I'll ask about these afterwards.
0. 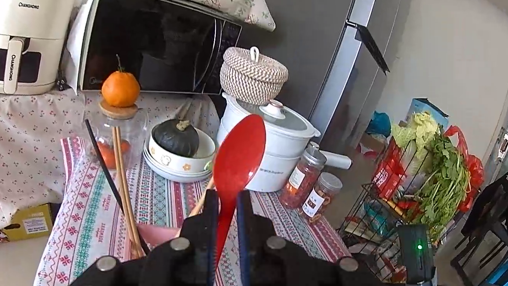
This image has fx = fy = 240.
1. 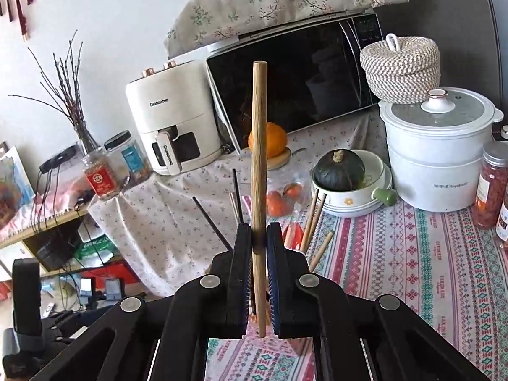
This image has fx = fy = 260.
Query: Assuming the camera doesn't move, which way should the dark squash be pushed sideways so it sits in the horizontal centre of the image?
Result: left
